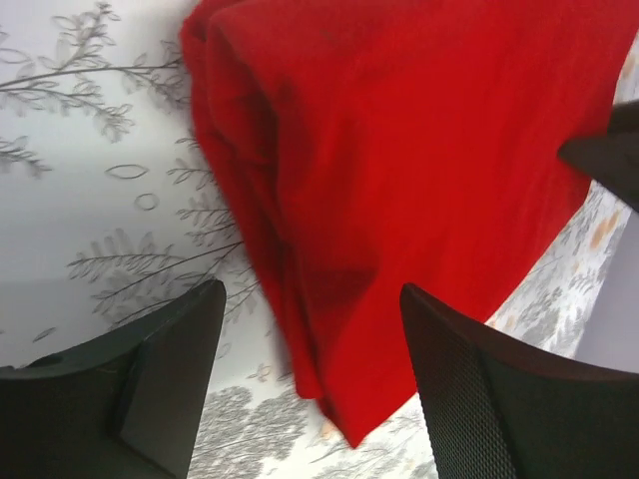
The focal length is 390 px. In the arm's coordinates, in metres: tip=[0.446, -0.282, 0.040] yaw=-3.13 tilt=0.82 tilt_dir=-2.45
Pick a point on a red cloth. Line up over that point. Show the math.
Red cloth: pixel (380, 137)
Going straight down, the gripper lands at: (291, 280)
Gap right in the image ≈ 0.029 m
Gap up in the image ≈ 0.056 m
Image right, in the arm's axes = (cos(yaw), sin(yaw)) = (cos(-3.13), sin(-3.13)) = (-1.000, -0.012)
Image up, in the arm's axes = (-sin(yaw), cos(yaw)) = (0.012, -1.000)
Move = gap right · image right + gap up · image up = 0.029 · (-1.000, -0.012) + 0.056 · (0.012, -1.000) = (-0.028, -0.056) m
New position = tip + move = (0.446, -0.282) + (-0.028, -0.056) = (0.418, -0.338) m
Distance to move = √((-0.028)² + (-0.056)²) = 0.063 m
Already lined up (within 0.02 m)? 0.063 ≥ 0.02, so no
